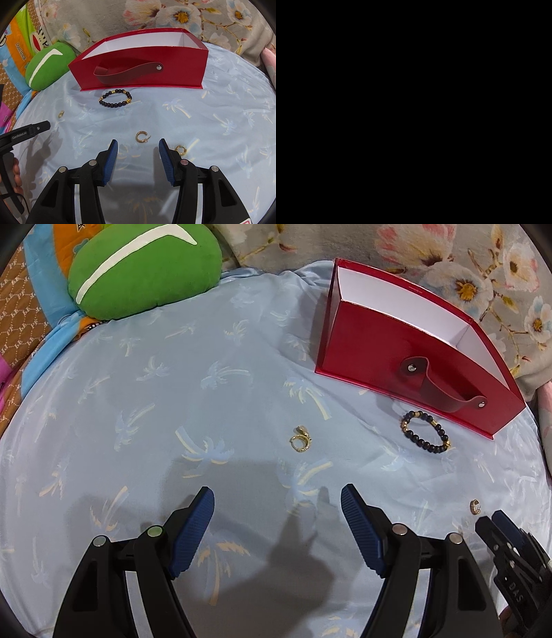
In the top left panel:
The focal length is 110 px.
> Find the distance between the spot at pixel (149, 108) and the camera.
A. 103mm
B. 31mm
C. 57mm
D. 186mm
D
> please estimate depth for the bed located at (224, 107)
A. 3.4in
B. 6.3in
B
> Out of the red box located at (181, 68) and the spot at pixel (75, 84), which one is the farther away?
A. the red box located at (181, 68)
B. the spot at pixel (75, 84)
B
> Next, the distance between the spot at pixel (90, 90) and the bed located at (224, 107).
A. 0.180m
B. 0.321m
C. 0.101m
B
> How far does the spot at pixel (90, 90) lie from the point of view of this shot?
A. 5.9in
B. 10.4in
B
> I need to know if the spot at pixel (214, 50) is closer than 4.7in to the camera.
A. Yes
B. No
B
